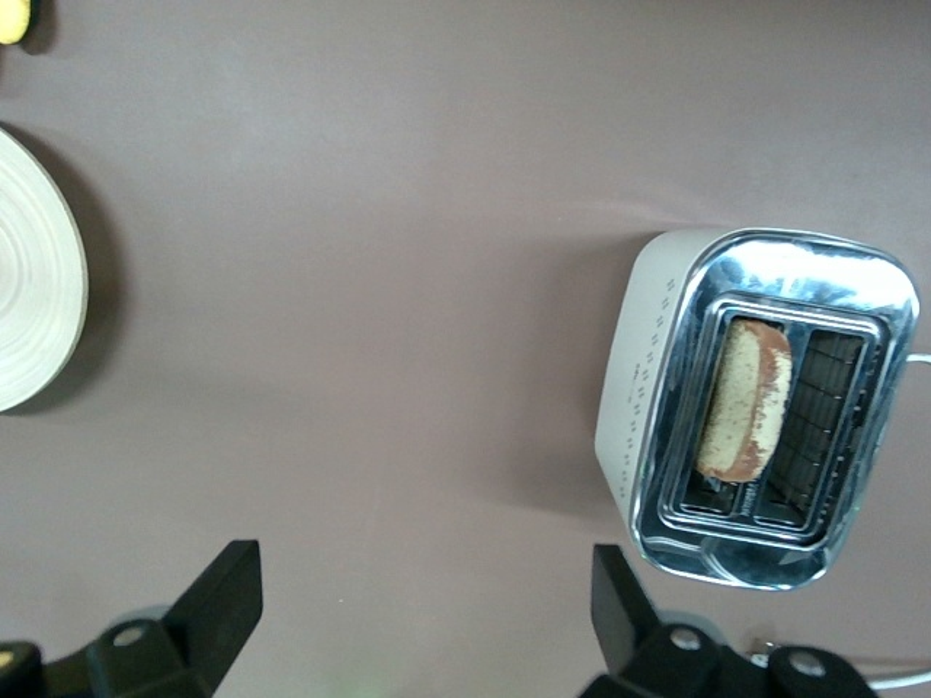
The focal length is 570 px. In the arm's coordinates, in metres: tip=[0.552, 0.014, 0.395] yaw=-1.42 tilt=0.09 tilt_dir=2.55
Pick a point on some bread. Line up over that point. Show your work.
Bread: at (742, 432)
Spot straight below the gripper: (479, 337)
Error right in the image ≈ 0.179 m
Error up in the image ≈ -0.033 m
Image right, in the arm's axes = (cos(yaw), sin(yaw)) = (cos(-1.42), sin(-1.42)) = (0.150, -0.989)
Image up, in the arm's axes = (-sin(yaw), cos(yaw)) = (0.989, 0.150)
Move = error right × image right + error up × image up = 0.179 × (0.150, -0.989) + (-0.033) × (0.989, 0.150) = (-0.006, -0.182) m
Target = tip + move = (0.552, 0.014) + (-0.006, -0.182) = (0.546, -0.168) m
Length of the move = √((-0.006)² + (-0.182)²) = 0.182 m
Already lined up (within 0.02 m)? 0.182 ≥ 0.02, so no
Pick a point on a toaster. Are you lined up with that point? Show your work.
Toaster: at (838, 297)
Spot straight below the gripper: (479, 337)
Error right in the image ≈ 0.236 m
Error up in the image ≈ 0.055 m
Image right, in the arm's axes = (cos(yaw), sin(yaw)) = (cos(-1.42), sin(-1.42)) = (0.150, -0.989)
Image up, in the arm's axes = (-sin(yaw), cos(yaw)) = (0.989, 0.150)
Move = error right × image right + error up × image up = 0.236 × (0.150, -0.989) + 0.055 × (0.989, 0.150) = (0.090, -0.225) m
Target = tip + move = (0.552, 0.014) + (0.090, -0.225) = (0.642, -0.211) m
Length of the move = √(0.090² + (-0.225)²) = 0.242 m
Lined up (within 0.02 m)? 0.242 ≥ 0.02, so no
